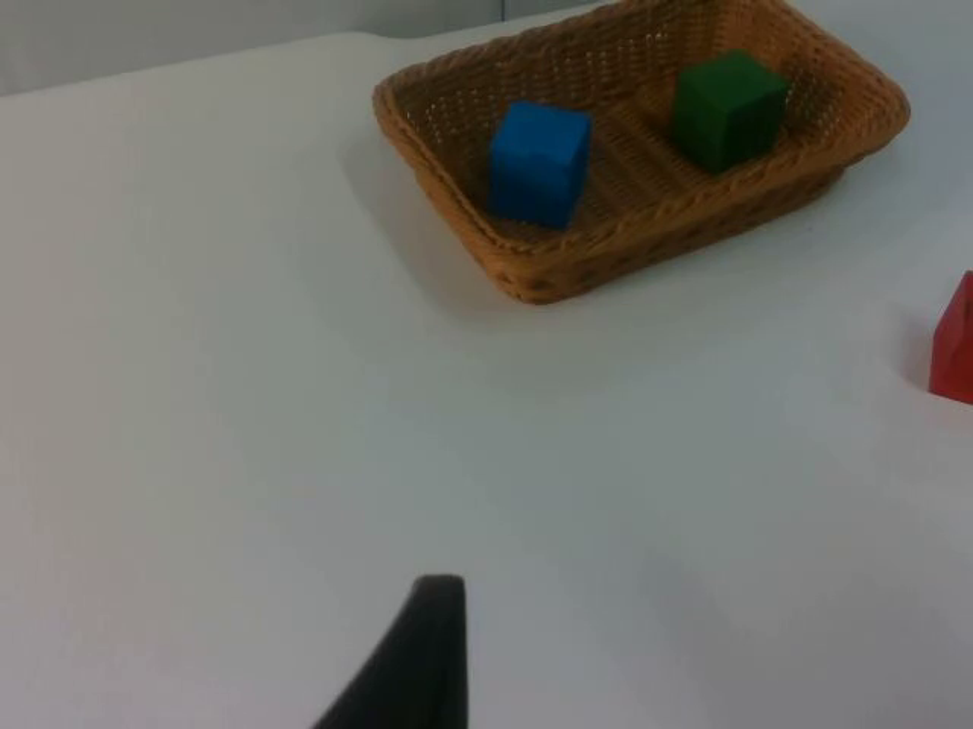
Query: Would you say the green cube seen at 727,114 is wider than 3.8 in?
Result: no
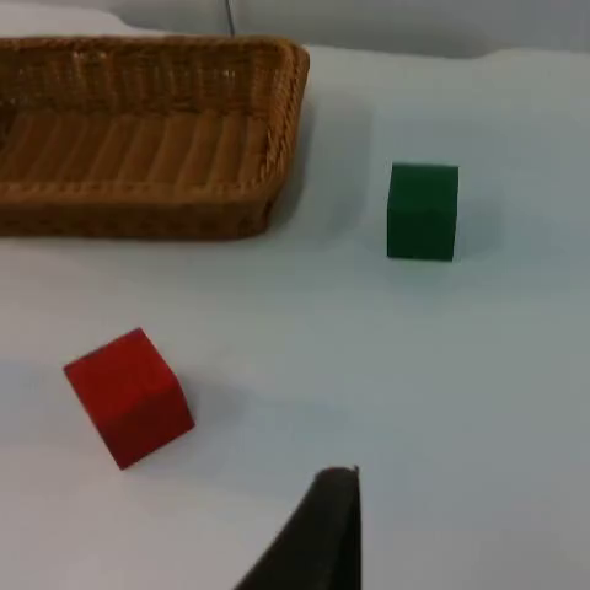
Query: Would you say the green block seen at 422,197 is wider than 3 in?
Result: no
